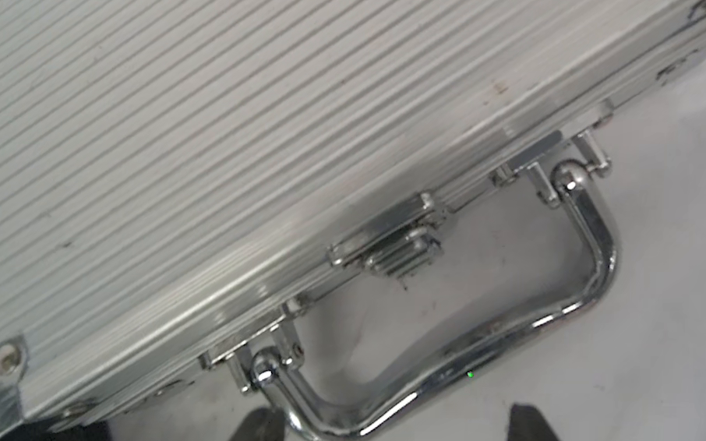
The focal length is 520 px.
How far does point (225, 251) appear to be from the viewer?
0.392ft

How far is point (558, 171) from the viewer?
0.13 m

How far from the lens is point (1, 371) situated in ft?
0.45

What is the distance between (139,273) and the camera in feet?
0.42

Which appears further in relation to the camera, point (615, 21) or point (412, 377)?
point (412, 377)

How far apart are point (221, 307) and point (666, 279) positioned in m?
0.12

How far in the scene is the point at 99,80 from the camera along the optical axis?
0.457ft

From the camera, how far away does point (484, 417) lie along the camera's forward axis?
15.6 cm

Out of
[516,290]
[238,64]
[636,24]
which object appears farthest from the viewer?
[516,290]

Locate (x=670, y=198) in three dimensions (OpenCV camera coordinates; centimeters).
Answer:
(9.1, -0.6, 14.3)

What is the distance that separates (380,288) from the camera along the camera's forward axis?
0.562 ft

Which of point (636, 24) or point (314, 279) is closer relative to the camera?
point (636, 24)

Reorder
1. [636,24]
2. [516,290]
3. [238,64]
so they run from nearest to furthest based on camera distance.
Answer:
[636,24], [238,64], [516,290]

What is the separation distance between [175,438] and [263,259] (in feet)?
0.33

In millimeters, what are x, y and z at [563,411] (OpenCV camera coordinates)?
(58, 48, 148)

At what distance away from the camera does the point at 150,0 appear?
0.14m

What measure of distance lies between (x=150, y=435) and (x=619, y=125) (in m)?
0.18

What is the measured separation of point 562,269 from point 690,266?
34 mm

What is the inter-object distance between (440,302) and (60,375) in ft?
0.32

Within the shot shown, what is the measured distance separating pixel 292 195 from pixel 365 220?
1.7cm

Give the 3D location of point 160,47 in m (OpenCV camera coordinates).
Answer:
(-0.049, -0.042, 0.134)

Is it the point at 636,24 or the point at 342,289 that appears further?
the point at 342,289

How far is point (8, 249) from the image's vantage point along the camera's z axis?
14.2cm
